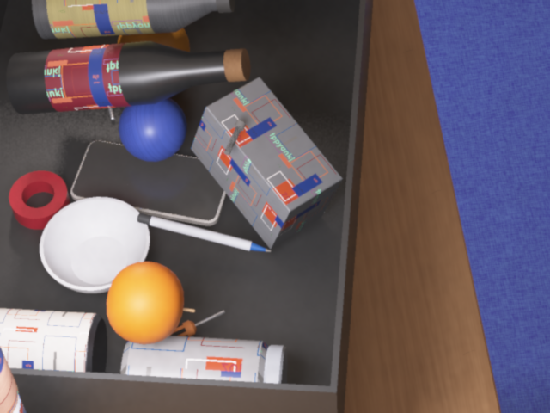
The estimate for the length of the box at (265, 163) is 0.15 metres.
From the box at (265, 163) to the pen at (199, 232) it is 0.10 metres.
